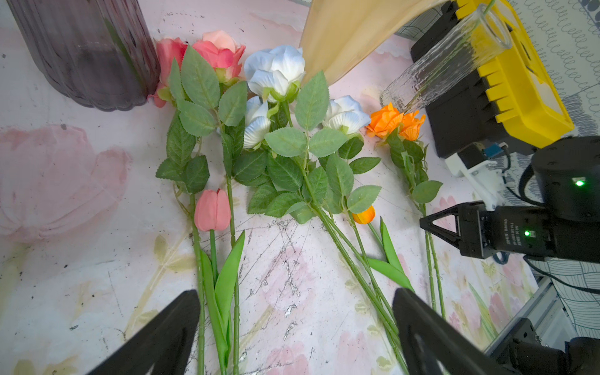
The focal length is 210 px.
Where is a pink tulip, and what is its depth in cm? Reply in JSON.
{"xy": [213, 210], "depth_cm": 21.8}
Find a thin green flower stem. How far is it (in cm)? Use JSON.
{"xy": [192, 203], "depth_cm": 23.3}
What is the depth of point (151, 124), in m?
0.252
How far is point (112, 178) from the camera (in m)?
0.220
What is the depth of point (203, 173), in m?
0.247
